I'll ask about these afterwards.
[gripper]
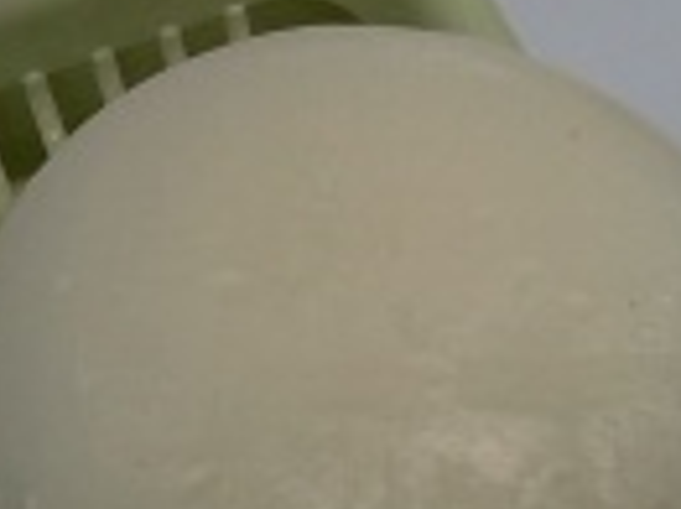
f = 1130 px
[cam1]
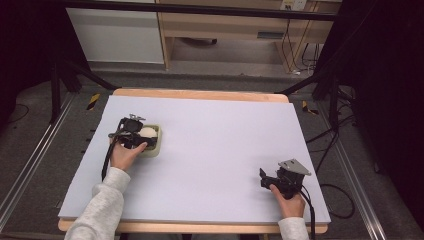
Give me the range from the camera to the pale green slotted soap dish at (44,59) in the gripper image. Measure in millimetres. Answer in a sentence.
The pale green slotted soap dish at (44,59) in the gripper image lies at roughly 130 millimeters from the camera.
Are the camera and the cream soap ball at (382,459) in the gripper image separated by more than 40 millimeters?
Yes
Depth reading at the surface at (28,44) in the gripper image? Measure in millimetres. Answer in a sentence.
Measured from the camera, the surface at (28,44) in the gripper image is 128 millimeters away.
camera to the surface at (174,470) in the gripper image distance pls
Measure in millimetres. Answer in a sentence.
The distance between the lens and the surface at (174,470) in the gripper image is 68 millimeters.
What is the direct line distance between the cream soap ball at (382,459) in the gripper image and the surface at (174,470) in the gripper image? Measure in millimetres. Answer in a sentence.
From the cream soap ball at (382,459) in the gripper image to the surface at (174,470) in the gripper image it is 13 millimeters.
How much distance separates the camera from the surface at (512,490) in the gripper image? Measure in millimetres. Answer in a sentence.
The range from the camera to the surface at (512,490) in the gripper image is 68 millimeters.
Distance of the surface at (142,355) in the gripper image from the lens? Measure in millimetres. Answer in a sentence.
The estimated depth of the surface at (142,355) in the gripper image from the camera is 71 millimeters.
